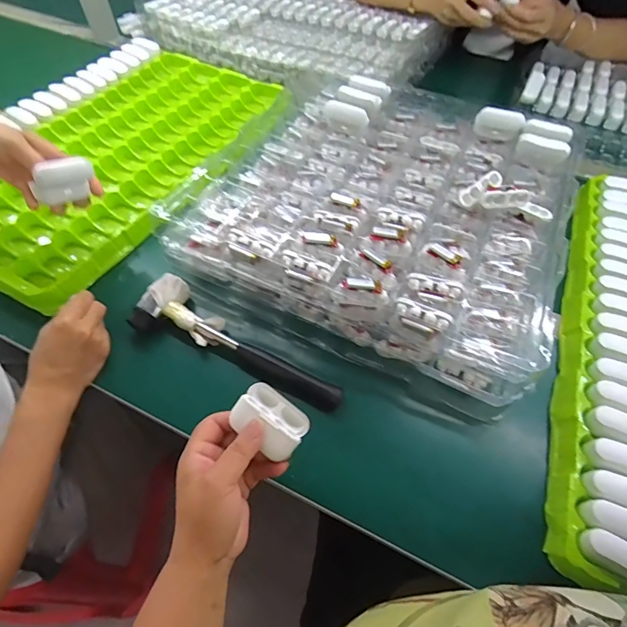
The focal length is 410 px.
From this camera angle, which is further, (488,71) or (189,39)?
(488,71)

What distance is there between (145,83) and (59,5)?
0.69 m

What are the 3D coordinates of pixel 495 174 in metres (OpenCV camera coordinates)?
(0.230, -0.175, 0.515)

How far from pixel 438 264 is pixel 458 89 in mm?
691

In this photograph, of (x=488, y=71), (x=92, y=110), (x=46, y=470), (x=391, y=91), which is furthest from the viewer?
(x=488, y=71)

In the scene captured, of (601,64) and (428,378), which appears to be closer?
(428,378)

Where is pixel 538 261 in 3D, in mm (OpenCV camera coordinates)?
(271, -63, 492)

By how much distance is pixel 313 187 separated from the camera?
0.59 meters

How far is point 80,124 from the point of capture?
2.359 feet

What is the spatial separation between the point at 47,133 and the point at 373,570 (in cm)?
83.0

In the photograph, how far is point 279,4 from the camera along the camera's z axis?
0.84m

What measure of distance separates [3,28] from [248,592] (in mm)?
1362

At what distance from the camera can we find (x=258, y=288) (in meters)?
0.51

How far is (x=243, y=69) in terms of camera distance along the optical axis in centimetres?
79.3

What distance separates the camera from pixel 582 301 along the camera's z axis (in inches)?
19.65

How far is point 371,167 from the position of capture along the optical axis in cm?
61.6

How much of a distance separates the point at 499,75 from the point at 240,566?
1291 millimetres

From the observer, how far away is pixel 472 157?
0.61 meters

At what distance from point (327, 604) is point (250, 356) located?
338 millimetres

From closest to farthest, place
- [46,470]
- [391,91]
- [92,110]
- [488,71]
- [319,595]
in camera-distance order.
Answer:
[46,470], [319,595], [391,91], [92,110], [488,71]

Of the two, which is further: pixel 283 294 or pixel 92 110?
pixel 92 110

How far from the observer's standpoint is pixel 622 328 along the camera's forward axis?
46.4 cm

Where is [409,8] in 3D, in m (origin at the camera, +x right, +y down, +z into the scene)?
(0.181, -0.573, 0.769)
